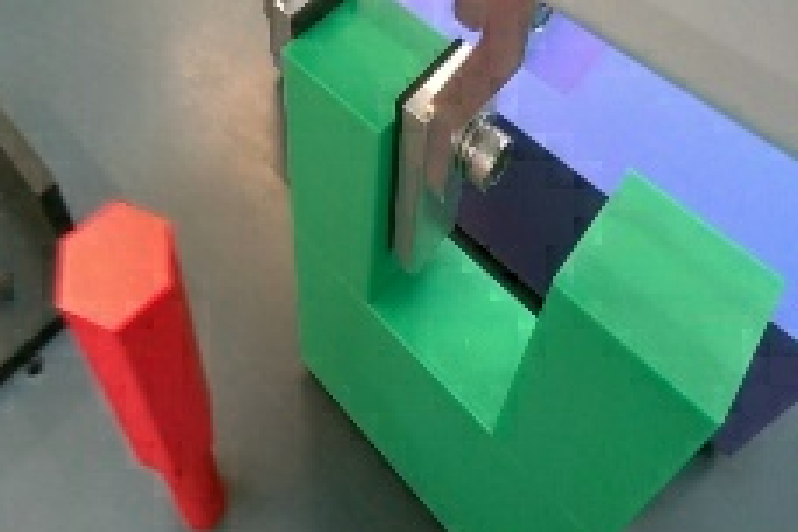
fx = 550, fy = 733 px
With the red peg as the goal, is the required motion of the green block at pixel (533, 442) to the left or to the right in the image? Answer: left
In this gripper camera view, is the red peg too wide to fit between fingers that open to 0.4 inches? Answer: yes
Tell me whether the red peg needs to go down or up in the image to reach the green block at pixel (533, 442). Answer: down
